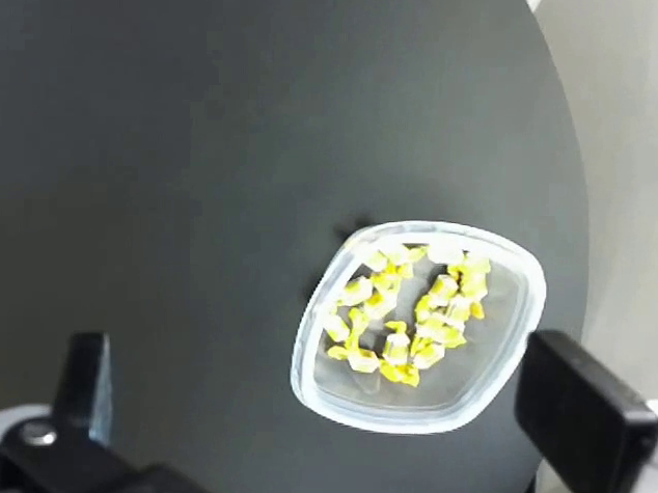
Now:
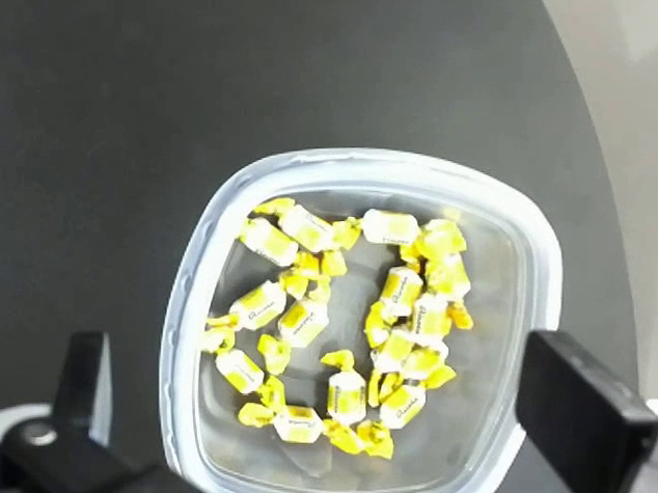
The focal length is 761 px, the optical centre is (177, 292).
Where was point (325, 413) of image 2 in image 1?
[380, 355]
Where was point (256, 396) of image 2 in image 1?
[342, 343]
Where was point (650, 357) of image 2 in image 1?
[603, 305]
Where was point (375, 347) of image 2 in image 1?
[419, 321]
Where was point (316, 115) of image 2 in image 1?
[413, 180]
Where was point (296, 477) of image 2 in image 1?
[355, 392]
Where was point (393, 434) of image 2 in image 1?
[420, 372]
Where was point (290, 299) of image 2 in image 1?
[374, 290]
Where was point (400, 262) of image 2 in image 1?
[445, 273]
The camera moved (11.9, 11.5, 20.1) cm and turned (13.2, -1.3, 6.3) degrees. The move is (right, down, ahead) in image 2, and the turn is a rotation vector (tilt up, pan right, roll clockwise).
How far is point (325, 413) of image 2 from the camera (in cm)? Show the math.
Match in image 1: (380, 355)
Lens distortion: small
Corrected for the turn = (380, 355) rotated by (-13.2, 1.3, -6.3) degrees = (424, 514)
Parallax in y = 514 - 413 = 101 px
Pixels from centre = 514 - 292 = 222 px
Depth = (focal length * move down - pixels from centre * move ahead) / parallax = (761 * 11.5 - 222 * 20.1) / 101 = (8751.5 - 4462.2) / 101 = 4289.3 / 101 = 42.5 cm
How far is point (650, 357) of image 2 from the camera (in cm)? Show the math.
Match in image 1: (603, 305)
Lens distortion: small
Corrected for the turn = (603, 305) rotated by (-13.2, 1.3, -6.3) degrees = (645, 435)
Parallax in y = 435 - 357 = 78 px
Pixels from centre = 435 - 292 = 143 px
Depth = (focal length * move down - pixels from centre * move ahead) / parallax = (761 * 11.5 - 143 * 20.1) / 78 = (8751.5 - 2874.3) / 78 = 5877.2 / 78 = 75.3 cm
